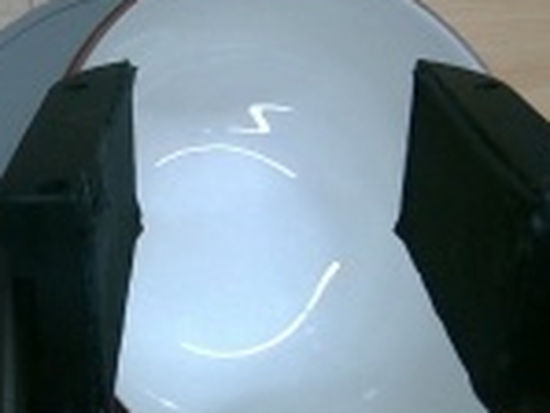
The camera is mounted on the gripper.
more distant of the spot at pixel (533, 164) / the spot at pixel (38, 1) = the spot at pixel (38, 1)
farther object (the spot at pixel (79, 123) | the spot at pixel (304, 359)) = the spot at pixel (304, 359)
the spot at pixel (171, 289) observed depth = 0.206 m
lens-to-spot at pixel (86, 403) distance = 0.087 m
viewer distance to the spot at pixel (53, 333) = 0.084 m
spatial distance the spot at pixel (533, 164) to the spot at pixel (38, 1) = 0.170 m
